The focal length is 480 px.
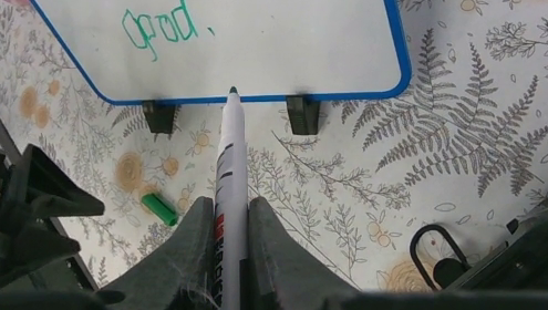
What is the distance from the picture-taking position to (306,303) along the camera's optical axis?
7.3 cm

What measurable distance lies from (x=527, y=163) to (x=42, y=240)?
1.082 ft

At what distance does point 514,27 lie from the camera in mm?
304

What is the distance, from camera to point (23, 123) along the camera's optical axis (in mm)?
582

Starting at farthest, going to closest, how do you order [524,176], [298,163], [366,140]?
[298,163] → [366,140] → [524,176]

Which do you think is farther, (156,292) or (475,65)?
(475,65)

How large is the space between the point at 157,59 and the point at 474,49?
0.758ft

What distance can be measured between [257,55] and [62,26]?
0.185 metres

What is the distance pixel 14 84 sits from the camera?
60.1cm

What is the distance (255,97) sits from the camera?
0.369 meters

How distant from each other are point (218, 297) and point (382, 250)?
24.1 centimetres

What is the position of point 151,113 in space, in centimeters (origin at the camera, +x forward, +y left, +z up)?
(41.0, 10.8, 3.6)

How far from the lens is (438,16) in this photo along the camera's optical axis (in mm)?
328

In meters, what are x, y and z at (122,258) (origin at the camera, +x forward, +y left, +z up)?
(0.464, 0.151, -0.102)

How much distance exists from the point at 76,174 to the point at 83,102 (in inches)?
3.17

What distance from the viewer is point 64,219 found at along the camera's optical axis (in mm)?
517

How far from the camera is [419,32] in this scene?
33.4 cm

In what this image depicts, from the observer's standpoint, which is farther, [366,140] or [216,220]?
[366,140]

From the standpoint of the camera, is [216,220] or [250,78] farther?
[250,78]

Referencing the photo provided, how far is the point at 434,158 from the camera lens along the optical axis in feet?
1.054

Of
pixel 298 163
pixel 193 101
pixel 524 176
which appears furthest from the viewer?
pixel 193 101

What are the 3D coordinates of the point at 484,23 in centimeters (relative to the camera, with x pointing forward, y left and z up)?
(31.3, -13.3, 8.3)

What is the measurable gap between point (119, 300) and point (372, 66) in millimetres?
262
